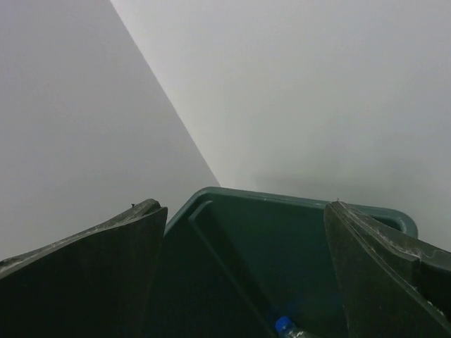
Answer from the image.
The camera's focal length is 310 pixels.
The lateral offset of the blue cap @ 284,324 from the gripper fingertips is 6.1 cm right.
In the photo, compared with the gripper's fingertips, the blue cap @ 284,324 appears lower.
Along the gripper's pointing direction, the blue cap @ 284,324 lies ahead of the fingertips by 4.6 cm.
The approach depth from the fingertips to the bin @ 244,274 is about 9.3 cm.
